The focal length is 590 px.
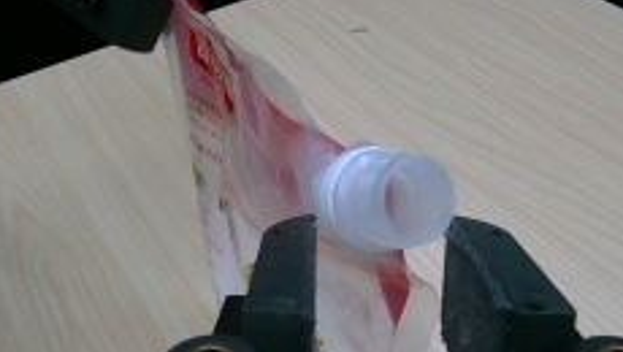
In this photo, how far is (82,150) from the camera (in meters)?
0.423

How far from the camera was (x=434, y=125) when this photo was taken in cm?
42.7

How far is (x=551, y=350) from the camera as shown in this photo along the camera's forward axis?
0.070 metres

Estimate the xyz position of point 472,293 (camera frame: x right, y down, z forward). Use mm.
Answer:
(23, 17, 82)

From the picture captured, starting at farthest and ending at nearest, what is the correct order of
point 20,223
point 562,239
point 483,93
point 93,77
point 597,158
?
point 93,77 > point 483,93 > point 597,158 > point 20,223 > point 562,239

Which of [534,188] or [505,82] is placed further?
[505,82]

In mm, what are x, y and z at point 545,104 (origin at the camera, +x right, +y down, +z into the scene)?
(176, -54, 442)

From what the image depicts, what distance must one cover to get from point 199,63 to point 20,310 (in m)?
0.222

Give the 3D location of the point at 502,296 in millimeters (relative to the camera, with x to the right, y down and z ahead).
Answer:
(25, 16, 74)

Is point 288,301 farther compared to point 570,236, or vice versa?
point 570,236

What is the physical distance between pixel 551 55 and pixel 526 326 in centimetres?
46.9

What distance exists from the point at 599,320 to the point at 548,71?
0.235 meters

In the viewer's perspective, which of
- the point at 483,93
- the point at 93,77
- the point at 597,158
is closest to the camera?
the point at 597,158

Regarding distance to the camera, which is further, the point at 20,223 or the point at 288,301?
the point at 20,223

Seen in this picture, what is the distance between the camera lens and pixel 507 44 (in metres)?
0.503

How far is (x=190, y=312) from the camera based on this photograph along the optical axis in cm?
31.9

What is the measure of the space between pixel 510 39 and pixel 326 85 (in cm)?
17.0

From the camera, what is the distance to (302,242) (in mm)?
85

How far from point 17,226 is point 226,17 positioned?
0.272m

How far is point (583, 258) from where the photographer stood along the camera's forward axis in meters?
0.336

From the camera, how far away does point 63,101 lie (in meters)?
0.466

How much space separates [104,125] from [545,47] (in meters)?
0.361

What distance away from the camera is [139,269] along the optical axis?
1.123ft
